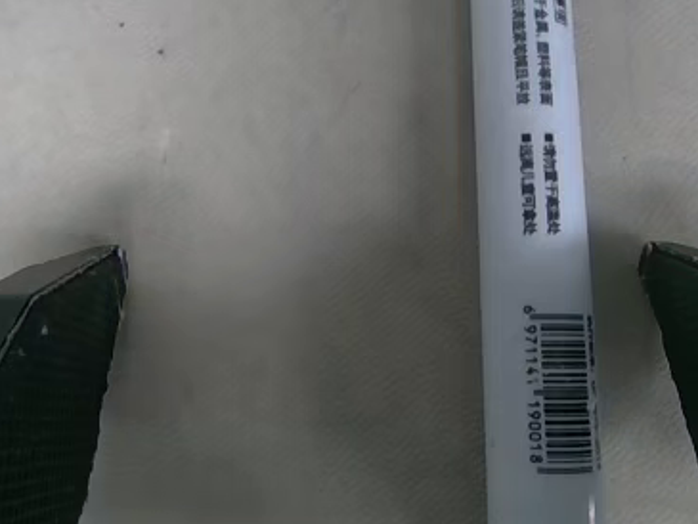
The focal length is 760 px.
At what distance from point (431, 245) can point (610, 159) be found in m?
0.028

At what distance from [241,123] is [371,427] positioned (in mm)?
47

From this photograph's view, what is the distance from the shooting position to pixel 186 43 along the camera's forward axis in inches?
4.41

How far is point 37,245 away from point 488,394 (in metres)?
0.066

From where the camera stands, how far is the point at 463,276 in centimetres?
10.6

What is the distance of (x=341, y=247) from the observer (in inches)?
4.15

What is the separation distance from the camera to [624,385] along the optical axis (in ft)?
0.333

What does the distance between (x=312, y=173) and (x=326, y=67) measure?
1.7 cm

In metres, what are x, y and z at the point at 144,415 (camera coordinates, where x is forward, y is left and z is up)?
(0.102, 0.028, -0.021)

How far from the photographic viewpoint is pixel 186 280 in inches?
4.14

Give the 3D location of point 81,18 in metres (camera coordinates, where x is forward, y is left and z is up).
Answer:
(0.113, 0.042, 0.038)

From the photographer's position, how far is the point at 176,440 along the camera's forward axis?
3.99 inches

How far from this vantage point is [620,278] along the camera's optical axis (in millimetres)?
105

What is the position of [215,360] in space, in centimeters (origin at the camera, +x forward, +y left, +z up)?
(10.3, 1.8, -1.3)

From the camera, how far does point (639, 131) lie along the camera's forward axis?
4.20 inches

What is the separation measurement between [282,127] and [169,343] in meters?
0.035

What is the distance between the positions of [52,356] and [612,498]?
0.232 feet

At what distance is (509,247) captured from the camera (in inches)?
3.80
